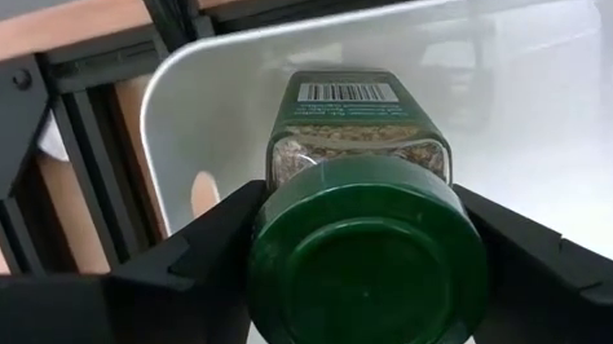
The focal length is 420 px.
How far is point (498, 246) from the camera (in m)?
0.076
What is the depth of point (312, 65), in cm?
18.1
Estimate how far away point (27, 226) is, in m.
0.203
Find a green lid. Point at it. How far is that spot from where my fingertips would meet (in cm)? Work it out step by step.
Where the fingertips would meet: at (342, 202), depth ≈ 11.0 cm
Green lid: at (367, 261), depth ≈ 7.1 cm
Forward = object depth − fingertip depth = 7.1 − 11.0 = -3.9 cm
Right of the fingertips ≈ 0.1 cm
Down from the fingertips ≈ 0.3 cm
Total distance = √(forward² + right² + down²) = √((-3.9)² + 0.1² + 0.3²) = 3.9 cm
